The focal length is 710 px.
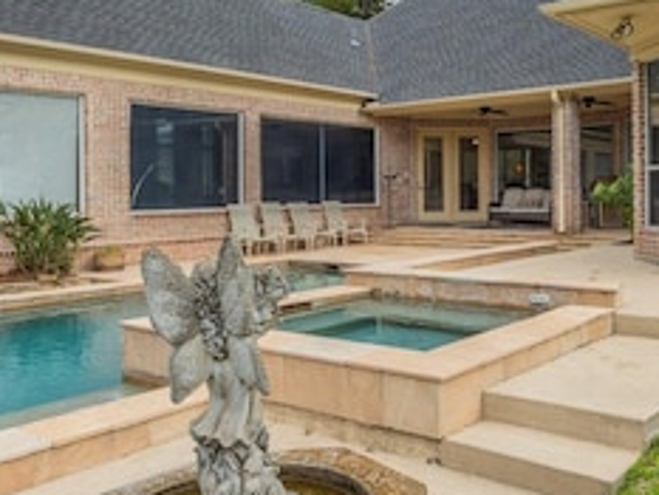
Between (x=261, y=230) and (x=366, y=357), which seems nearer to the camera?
(x=366, y=357)

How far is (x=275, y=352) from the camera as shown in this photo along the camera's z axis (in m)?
5.00

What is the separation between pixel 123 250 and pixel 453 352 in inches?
334

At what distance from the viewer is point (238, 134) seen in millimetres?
13458

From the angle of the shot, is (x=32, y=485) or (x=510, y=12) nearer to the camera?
(x=32, y=485)

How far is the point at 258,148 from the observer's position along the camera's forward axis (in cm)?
1367

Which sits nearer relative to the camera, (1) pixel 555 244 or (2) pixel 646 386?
(2) pixel 646 386

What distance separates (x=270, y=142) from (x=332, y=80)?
203 cm

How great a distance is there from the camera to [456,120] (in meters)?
15.9

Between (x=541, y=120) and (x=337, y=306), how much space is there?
882 cm

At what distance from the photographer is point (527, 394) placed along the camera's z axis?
4188 mm

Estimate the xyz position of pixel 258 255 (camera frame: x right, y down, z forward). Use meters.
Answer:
(-1.05, 0.09, 12.66)

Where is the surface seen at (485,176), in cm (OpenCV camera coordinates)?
(371, -167, 1592)

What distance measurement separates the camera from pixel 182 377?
246cm

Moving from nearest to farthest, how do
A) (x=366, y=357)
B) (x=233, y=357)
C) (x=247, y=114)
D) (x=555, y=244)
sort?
(x=233, y=357)
(x=366, y=357)
(x=555, y=244)
(x=247, y=114)

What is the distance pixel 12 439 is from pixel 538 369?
312 cm

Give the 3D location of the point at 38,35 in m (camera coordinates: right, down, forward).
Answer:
(-4.02, -3.12, 10.97)

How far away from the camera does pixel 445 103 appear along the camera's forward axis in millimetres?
13627

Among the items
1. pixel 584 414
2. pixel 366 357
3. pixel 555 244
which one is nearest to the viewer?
pixel 584 414

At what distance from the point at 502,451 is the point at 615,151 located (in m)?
11.8

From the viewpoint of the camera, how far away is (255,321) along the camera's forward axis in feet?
8.18

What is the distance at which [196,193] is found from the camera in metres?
13.1

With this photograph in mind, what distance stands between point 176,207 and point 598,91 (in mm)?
7596
